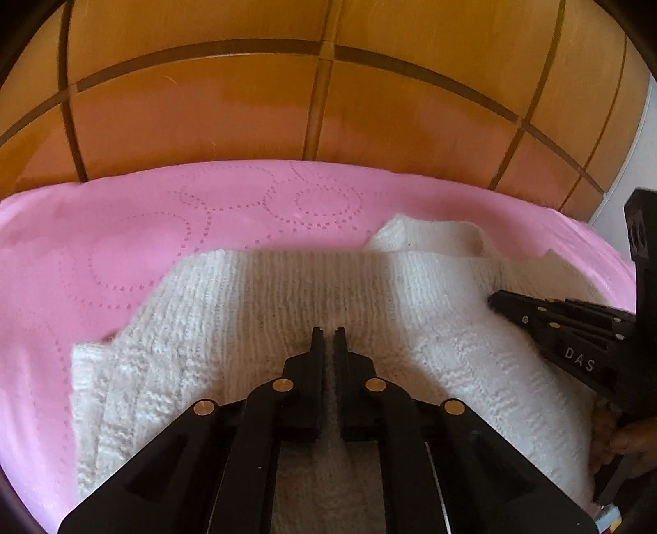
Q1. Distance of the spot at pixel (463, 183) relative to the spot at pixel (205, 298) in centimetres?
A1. About 42 cm

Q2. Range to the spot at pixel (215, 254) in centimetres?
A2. About 16 cm

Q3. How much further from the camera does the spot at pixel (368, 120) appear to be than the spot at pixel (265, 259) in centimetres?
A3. About 14 cm

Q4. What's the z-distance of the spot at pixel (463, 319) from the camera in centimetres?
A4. About 15 cm

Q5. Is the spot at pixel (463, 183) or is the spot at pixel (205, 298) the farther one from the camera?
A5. The spot at pixel (463, 183)

